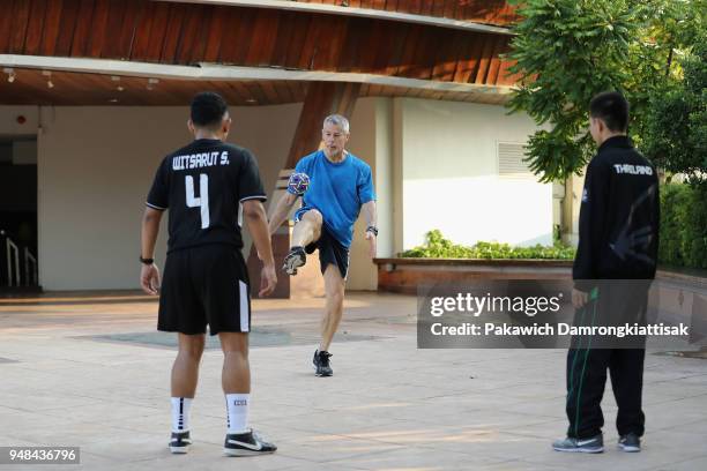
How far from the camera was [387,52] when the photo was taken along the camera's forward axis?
63.1 ft

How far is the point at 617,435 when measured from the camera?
6926mm

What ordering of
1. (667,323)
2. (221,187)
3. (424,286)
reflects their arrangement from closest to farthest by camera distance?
(221,187) < (667,323) < (424,286)

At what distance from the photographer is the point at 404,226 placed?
2150 centimetres

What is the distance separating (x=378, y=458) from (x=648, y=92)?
11286 millimetres

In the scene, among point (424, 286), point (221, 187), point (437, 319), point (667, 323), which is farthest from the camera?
point (424, 286)

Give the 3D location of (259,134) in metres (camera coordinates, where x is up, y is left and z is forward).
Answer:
(1.98, 1.84, 23.31)

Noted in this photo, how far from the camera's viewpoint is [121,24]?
1730 centimetres

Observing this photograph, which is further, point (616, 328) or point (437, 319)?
point (437, 319)

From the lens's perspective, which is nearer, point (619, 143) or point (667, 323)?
point (619, 143)

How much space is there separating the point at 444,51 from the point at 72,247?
8.60 meters

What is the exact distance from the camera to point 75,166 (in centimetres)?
2338

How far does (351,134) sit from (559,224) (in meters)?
7.63

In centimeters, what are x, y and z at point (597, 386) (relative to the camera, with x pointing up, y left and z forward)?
(-80, -130, 634)

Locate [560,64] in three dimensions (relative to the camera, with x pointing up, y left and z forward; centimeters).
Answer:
(240, -290, 1670)

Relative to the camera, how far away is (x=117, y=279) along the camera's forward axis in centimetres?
2375

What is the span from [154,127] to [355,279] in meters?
5.24

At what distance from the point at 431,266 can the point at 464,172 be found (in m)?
2.58

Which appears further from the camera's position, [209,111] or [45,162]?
[45,162]

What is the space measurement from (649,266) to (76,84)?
15063 millimetres

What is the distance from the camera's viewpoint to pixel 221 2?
17.1 metres

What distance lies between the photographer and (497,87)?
68.3ft

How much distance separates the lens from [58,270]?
2350 cm
